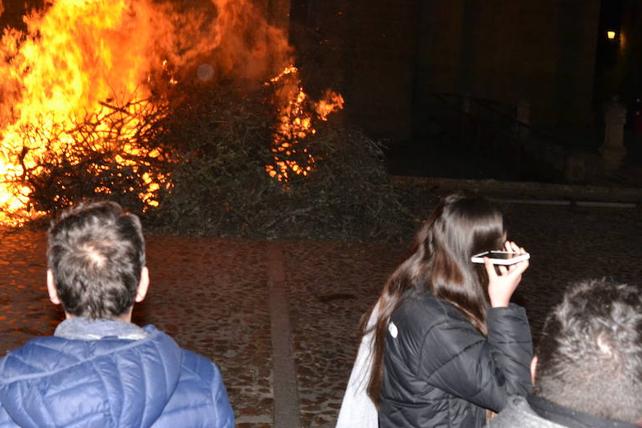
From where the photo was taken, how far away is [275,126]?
11.8 meters

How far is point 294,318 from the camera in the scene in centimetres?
750

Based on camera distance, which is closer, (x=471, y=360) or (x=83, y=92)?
(x=471, y=360)

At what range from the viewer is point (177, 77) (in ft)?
41.2

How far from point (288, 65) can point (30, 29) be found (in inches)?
178

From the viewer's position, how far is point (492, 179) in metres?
16.9

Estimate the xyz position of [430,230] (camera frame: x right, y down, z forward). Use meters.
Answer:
(0.38, 0.05, 3.09)

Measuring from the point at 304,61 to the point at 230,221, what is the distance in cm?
1219

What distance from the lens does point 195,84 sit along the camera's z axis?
12064 mm

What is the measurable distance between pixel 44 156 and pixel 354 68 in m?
13.7

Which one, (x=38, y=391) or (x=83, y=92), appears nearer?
(x=38, y=391)

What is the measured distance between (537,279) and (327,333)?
315 cm

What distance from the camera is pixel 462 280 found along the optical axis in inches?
117

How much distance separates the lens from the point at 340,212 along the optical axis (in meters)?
11.6

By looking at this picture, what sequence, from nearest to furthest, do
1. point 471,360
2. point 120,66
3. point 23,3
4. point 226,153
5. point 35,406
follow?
point 35,406, point 471,360, point 226,153, point 120,66, point 23,3

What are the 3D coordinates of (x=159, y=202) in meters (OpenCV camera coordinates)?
(-2.09, -0.14, 11.12)

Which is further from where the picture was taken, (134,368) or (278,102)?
(278,102)

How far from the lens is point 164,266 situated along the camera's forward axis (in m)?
9.06

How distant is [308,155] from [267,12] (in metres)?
5.25

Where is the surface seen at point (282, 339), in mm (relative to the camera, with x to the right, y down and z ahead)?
(-310, 976, 6883)

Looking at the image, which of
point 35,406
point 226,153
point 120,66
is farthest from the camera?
point 120,66

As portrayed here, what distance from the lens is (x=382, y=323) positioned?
10.2 feet

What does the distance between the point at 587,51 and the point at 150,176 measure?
20.1 metres
